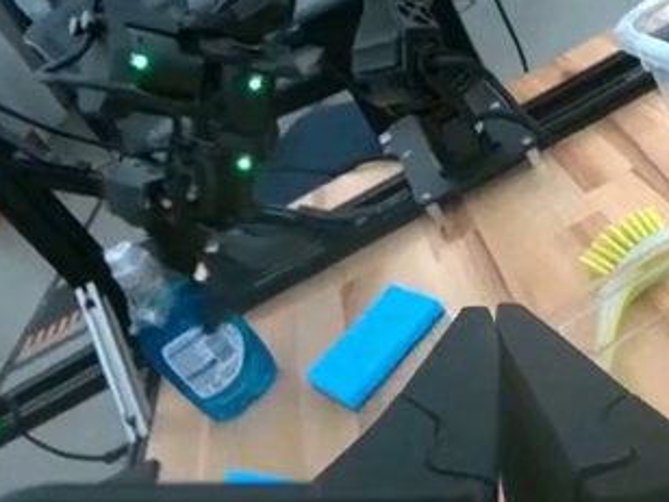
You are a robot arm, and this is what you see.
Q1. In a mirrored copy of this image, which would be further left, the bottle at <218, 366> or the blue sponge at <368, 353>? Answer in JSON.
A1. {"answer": "the blue sponge"}

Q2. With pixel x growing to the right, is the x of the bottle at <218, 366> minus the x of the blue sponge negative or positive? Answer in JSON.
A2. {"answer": "negative"}

